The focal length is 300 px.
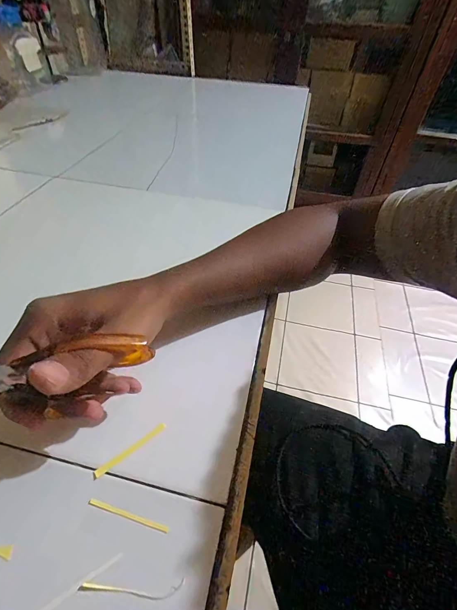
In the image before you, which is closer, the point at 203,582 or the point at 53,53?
the point at 203,582

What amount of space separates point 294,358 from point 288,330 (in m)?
0.128

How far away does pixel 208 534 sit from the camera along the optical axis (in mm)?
197

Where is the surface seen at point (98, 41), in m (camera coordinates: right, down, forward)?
(-0.425, -0.862, 0.992)

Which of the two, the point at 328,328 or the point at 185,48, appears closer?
the point at 185,48

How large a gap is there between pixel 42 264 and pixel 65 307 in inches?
14.00

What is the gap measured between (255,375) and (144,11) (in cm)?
148.1

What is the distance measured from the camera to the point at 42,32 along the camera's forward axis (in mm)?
847

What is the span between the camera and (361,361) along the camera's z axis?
1185 millimetres

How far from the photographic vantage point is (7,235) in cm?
45.7

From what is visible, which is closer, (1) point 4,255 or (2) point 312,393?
(1) point 4,255

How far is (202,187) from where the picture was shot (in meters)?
1.301

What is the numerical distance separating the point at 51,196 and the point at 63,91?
31.37 inches

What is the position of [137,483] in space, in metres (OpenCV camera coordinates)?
(-0.064, 0.126, 0.214)

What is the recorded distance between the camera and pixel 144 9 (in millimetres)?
1125

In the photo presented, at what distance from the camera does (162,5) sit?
3.402ft

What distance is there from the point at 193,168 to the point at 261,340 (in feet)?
3.665

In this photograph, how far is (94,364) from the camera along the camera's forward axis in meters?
0.167

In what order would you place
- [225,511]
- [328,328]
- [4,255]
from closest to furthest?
[225,511], [4,255], [328,328]

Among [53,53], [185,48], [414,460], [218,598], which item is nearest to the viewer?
[218,598]

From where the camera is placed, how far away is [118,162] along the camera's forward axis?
1.120m

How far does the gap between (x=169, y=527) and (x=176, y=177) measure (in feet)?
4.284

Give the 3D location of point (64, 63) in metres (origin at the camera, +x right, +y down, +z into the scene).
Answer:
(-0.527, -0.776, 0.972)
